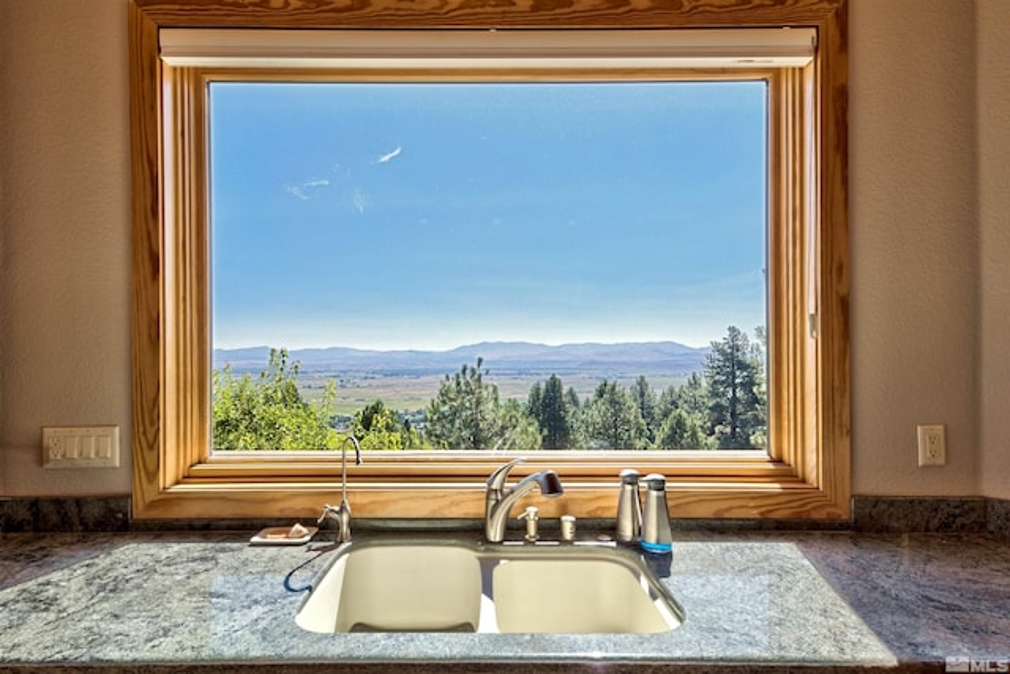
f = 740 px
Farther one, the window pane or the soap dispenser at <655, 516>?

window pane

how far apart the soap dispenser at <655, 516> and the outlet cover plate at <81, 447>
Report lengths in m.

1.52

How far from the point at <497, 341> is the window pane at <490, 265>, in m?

0.22

